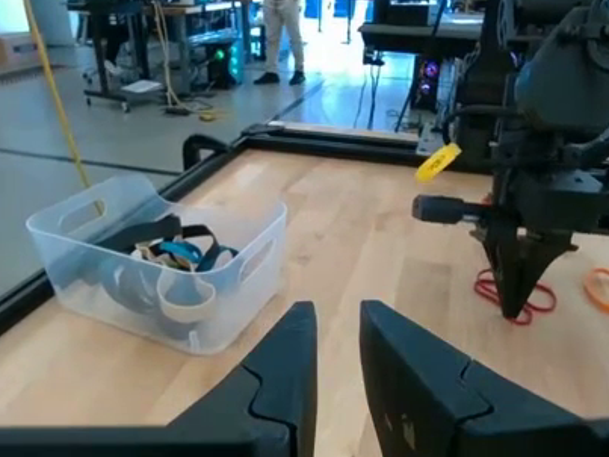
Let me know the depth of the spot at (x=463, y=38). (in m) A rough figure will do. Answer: It's roughly 1.22 metres from the lens.
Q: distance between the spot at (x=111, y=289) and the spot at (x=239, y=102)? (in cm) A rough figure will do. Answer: 429 centimetres or so.
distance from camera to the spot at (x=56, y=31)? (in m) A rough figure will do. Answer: 4.92 metres from the camera.
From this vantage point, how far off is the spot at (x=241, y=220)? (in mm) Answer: Approximately 471 millimetres.
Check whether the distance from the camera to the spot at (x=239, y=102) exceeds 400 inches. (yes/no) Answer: No.
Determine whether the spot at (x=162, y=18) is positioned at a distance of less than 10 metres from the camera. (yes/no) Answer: Yes.
